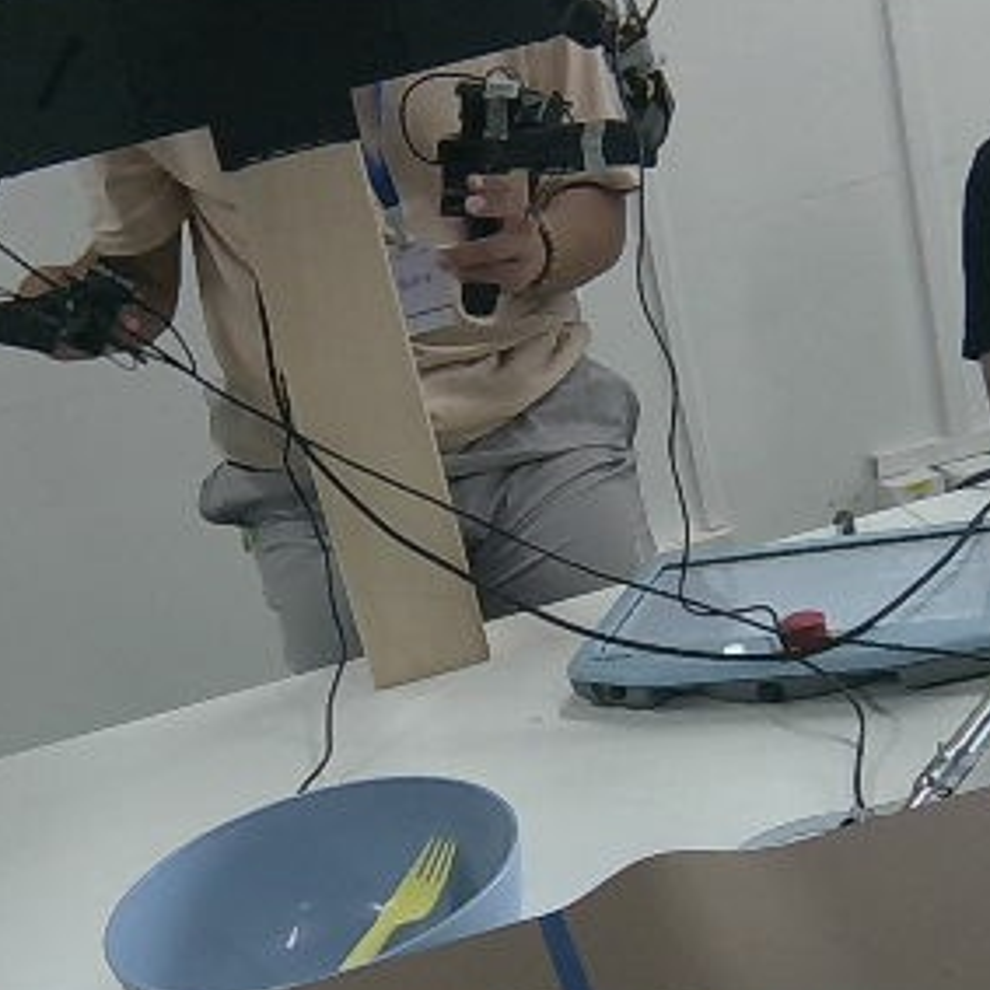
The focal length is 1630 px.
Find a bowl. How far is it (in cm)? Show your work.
Location: (250, 911)
Opposite edges: (107, 946), (517, 827)
Span in the image = sqrt((517 - 107)^2 + (946 - 827)^2) = 427 px
Physical span: about 19.5 cm
Depth = focal length * physical span / span in the image = 1630 * 19.5 / 427 = 74.4 cm
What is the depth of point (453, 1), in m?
1.09
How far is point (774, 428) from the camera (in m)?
2.60
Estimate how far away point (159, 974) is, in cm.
74.7
